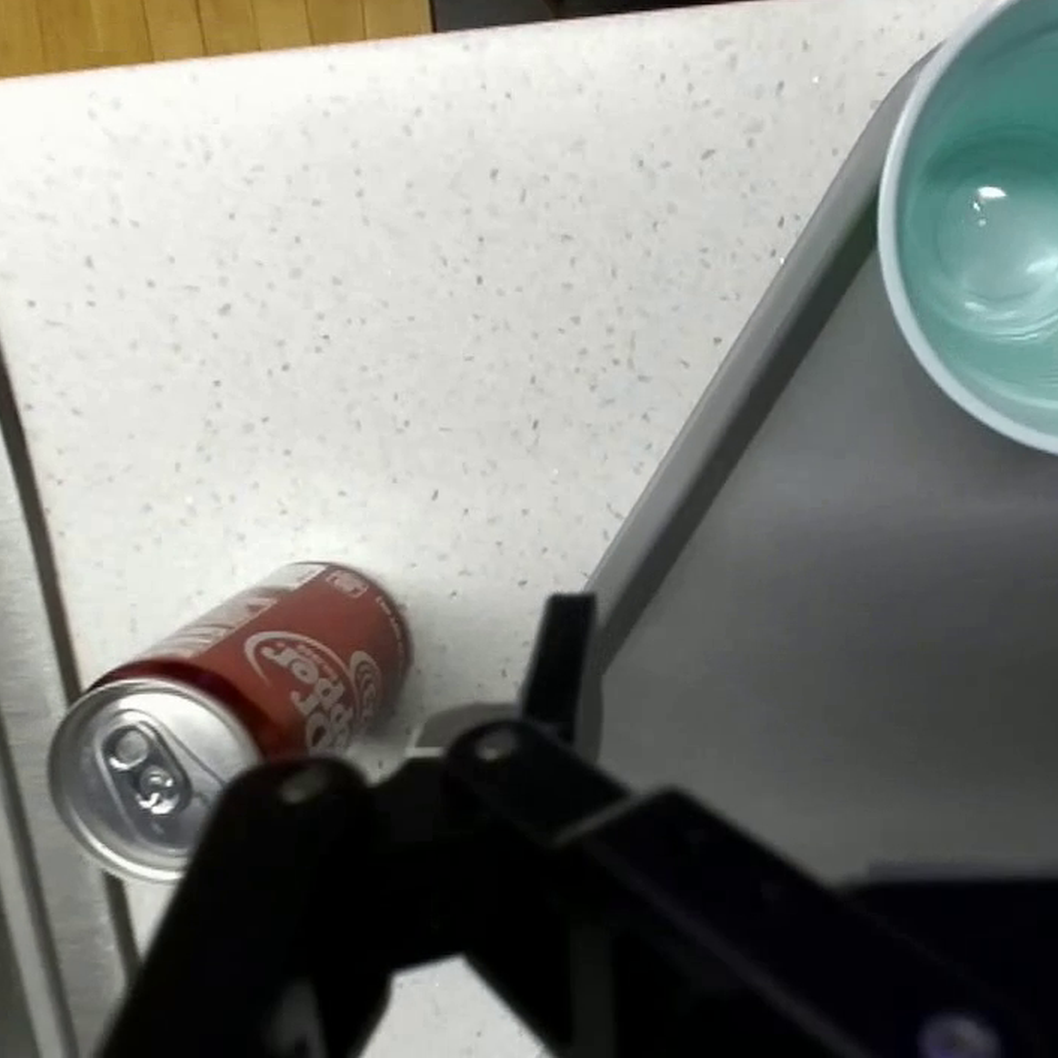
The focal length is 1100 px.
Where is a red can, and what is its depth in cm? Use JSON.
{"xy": [268, 681], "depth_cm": 28.0}
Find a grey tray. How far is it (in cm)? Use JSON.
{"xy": [894, 588], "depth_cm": 34.5}
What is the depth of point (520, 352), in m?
0.338
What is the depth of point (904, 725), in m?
0.354
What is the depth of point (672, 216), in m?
0.326
